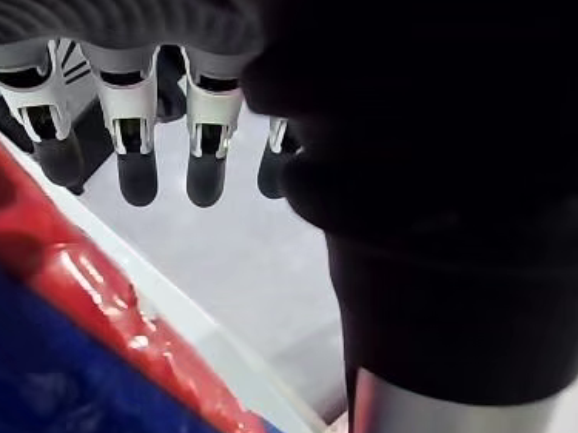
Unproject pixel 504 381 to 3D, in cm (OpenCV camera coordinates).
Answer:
(2.7, 2.1, 6.1)

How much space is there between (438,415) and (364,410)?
0.012 m

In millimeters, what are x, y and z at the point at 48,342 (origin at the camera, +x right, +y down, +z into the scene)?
(-39, 20, 70)

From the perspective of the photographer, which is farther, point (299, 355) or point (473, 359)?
point (299, 355)

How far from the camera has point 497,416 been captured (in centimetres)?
6.4

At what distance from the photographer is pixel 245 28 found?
3.27 inches

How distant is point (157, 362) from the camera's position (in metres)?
0.087

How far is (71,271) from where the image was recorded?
0.075 m

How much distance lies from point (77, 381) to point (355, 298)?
0.049m

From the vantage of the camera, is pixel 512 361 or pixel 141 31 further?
pixel 141 31

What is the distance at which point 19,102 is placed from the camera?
13.7cm

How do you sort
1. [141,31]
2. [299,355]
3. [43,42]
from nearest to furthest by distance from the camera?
1. [141,31]
2. [43,42]
3. [299,355]

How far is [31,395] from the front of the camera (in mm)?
68

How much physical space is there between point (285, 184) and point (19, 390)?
2.07 inches

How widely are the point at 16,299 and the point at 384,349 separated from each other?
2.19 inches

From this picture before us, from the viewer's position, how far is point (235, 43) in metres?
0.091

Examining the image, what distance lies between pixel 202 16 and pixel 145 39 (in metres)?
0.012

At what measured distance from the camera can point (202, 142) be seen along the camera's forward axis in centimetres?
18.2

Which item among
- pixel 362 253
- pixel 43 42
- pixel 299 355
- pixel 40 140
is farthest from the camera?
pixel 299 355

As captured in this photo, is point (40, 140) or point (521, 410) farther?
point (40, 140)

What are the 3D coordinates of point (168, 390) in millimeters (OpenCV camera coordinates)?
(-24, 35, 88)

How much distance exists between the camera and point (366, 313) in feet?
0.210
